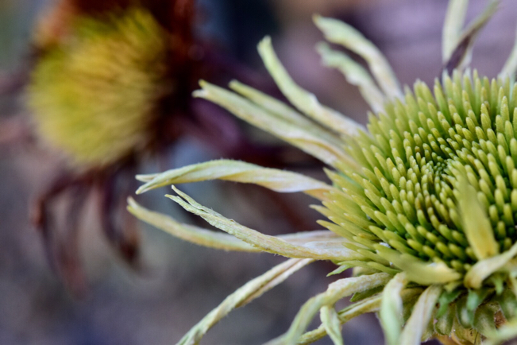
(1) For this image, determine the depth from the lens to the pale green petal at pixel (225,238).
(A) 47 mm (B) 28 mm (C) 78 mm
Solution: (C)
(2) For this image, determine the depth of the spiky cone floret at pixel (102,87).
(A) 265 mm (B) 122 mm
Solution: (B)
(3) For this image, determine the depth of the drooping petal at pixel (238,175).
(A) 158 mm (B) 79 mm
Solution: (B)
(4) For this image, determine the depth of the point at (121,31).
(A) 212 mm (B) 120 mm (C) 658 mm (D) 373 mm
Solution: (B)
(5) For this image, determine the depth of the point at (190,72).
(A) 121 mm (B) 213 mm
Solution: (A)
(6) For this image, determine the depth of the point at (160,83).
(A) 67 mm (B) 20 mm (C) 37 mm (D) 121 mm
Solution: (D)
